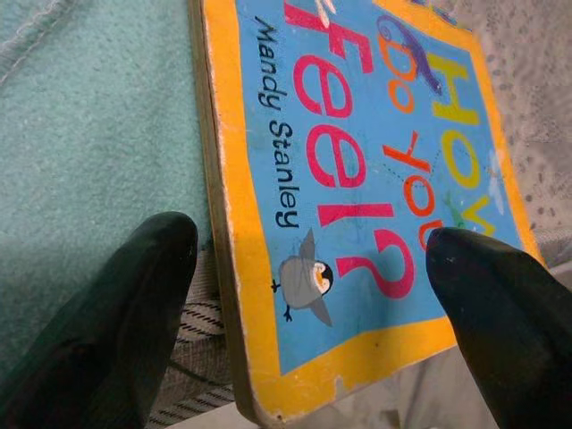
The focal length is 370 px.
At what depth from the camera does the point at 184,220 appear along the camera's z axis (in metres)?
0.089

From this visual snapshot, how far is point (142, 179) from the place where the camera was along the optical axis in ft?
0.327

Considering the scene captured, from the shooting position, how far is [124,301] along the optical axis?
0.062 m

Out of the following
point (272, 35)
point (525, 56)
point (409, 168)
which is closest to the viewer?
point (272, 35)

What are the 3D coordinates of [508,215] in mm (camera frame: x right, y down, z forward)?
(110, 1, 182)

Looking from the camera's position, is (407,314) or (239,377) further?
(407,314)

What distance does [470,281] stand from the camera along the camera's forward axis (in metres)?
0.079

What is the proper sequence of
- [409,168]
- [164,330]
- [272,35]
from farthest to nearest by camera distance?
[409,168] > [272,35] > [164,330]

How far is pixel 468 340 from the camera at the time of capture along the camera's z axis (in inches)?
3.24

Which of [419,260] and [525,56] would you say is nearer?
[419,260]

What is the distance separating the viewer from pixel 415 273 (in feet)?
0.423

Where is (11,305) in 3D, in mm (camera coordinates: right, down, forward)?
(-61, 20, 78)

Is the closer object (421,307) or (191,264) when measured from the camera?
(191,264)

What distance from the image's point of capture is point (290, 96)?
4.48 inches

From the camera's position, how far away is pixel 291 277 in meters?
0.098

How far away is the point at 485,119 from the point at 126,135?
0.180m

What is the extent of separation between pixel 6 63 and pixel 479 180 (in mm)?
181

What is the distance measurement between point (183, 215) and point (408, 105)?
10.8cm

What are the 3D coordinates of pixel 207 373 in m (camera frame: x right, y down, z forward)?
(-0.023, 0.044, 0.099)

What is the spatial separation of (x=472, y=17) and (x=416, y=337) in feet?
0.695

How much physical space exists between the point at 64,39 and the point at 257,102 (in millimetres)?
52

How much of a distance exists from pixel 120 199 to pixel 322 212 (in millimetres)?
57

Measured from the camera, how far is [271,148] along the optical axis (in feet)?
0.343
